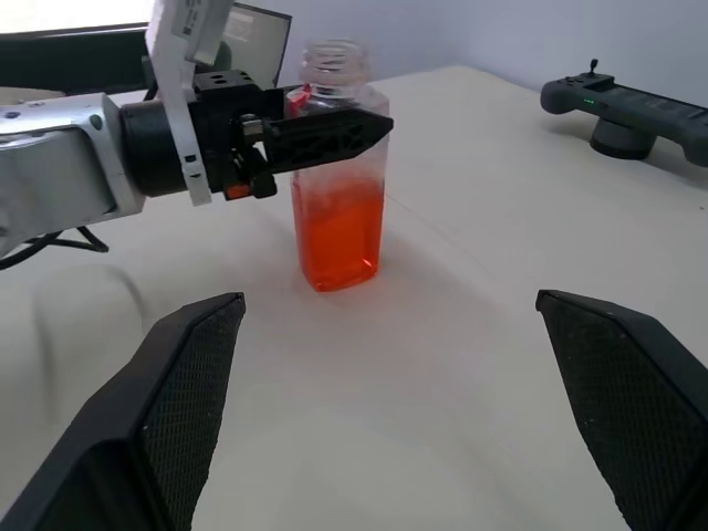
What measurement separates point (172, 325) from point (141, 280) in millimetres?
261

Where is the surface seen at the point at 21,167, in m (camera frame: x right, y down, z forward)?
(-0.135, -0.041, 0.178)

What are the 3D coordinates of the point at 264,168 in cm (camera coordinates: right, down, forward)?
(-4.1, -4.8, 21.3)

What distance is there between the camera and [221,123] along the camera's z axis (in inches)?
8.14

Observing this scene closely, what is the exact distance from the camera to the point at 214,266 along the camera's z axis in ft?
1.070

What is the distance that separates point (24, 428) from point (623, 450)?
10.56 inches

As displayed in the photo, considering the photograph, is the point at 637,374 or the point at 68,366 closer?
the point at 637,374

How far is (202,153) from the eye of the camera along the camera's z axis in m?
0.205

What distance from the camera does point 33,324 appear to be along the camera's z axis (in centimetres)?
27.9

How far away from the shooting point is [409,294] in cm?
30.4

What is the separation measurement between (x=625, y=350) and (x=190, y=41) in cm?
18.8

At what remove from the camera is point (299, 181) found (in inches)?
10.05

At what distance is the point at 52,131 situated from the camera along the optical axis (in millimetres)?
183

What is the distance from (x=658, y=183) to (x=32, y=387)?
0.547 meters

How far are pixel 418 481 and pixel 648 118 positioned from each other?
1.446ft

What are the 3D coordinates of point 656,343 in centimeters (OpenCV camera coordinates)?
(5.0, 1.3, 7.1)

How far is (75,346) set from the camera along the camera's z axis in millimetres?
266

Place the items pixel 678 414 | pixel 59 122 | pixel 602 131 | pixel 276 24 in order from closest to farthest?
pixel 678 414 → pixel 59 122 → pixel 602 131 → pixel 276 24

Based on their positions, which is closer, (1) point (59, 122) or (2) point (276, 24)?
(1) point (59, 122)

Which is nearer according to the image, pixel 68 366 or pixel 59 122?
pixel 59 122

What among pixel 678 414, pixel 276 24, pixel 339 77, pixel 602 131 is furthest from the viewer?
pixel 276 24

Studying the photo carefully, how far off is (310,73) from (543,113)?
46.7cm

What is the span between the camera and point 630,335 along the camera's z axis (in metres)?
0.073
